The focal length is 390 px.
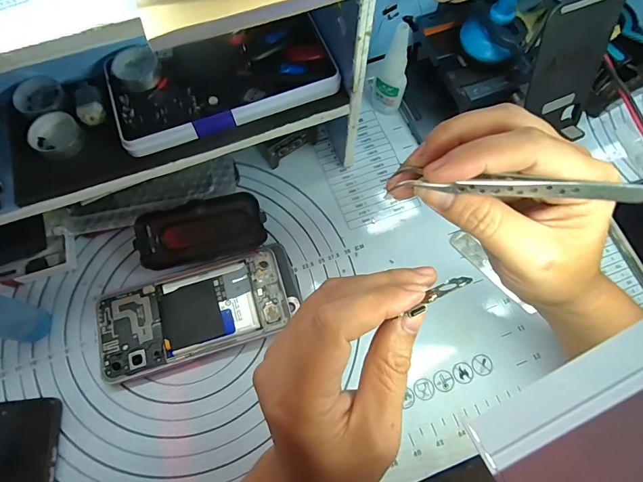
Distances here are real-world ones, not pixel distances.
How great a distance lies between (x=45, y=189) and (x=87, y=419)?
7.18 inches

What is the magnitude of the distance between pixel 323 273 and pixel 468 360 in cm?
14.4

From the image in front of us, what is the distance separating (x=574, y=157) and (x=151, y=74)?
0.288 m

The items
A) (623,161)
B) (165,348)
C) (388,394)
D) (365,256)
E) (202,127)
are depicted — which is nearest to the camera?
(388,394)

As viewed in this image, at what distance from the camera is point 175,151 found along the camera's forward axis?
0.294 metres

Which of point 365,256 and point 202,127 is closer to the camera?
point 202,127

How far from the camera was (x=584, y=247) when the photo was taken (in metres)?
0.194

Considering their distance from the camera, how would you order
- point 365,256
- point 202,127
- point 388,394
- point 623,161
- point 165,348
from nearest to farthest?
point 388,394 < point 202,127 < point 165,348 < point 365,256 < point 623,161

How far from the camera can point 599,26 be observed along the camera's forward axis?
28.6 centimetres

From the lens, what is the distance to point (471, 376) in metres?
0.329

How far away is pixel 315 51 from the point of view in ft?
1.039

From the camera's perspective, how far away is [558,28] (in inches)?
10.59

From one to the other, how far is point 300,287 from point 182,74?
0.198 m

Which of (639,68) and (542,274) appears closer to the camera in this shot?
(542,274)

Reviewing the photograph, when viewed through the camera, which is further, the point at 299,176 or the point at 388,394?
the point at 299,176

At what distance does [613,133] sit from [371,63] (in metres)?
0.268

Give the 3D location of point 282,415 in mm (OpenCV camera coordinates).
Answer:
(-17, 75, 169)

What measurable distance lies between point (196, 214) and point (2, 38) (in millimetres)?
194

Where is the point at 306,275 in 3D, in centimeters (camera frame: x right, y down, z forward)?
(-1.4, 3.1, 35.9)

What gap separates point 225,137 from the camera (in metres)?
0.297

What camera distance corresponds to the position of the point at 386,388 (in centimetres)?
18.0

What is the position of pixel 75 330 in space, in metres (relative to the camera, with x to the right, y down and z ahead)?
(-0.213, 0.078, 0.342)

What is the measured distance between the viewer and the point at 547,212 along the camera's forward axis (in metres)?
0.198
